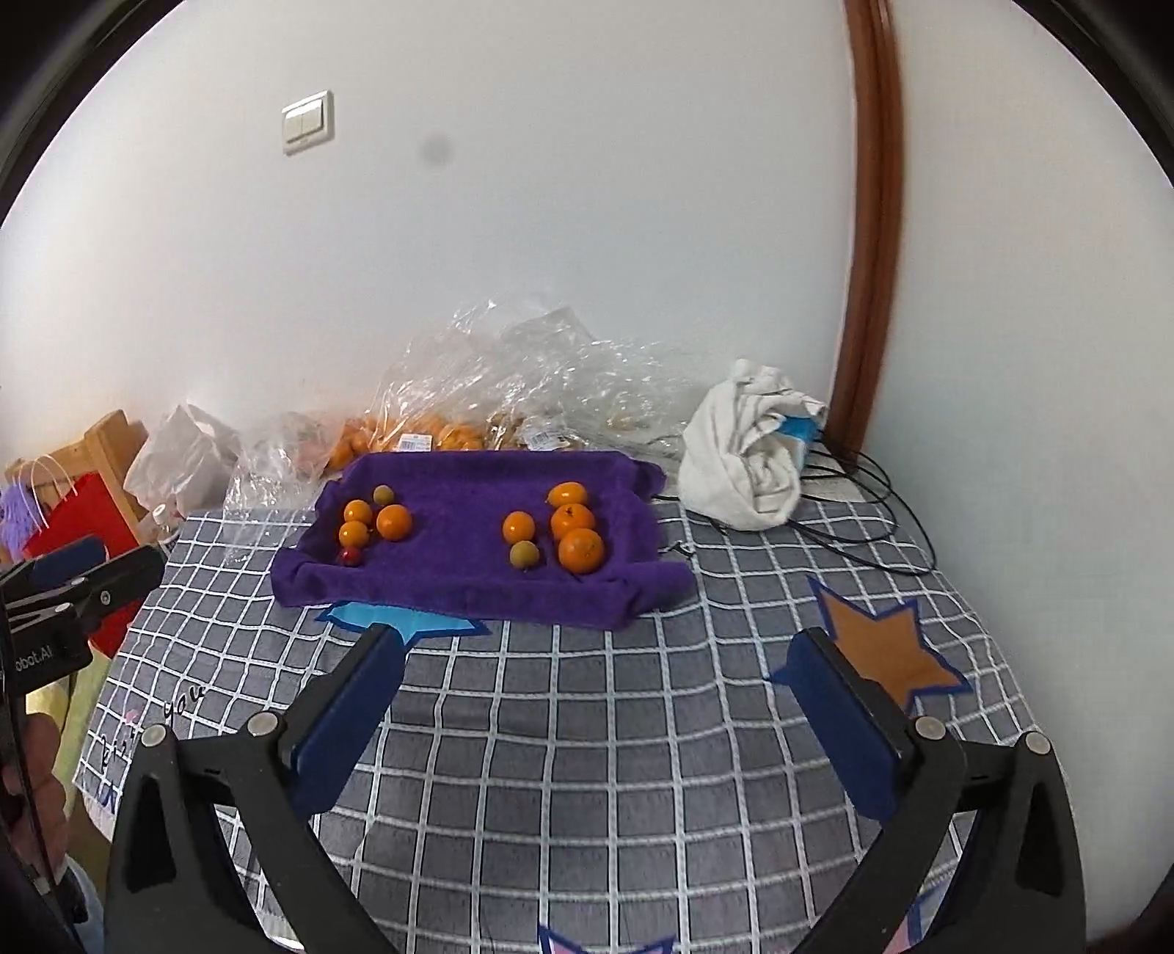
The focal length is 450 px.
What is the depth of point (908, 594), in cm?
37.5
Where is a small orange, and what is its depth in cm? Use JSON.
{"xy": [580, 551], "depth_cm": 39.7}
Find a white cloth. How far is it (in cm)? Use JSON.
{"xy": [739, 475], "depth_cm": 43.3}
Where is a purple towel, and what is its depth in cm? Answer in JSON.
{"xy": [475, 588], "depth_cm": 36.3}
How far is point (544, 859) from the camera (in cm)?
21.4
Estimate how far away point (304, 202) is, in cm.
44.9
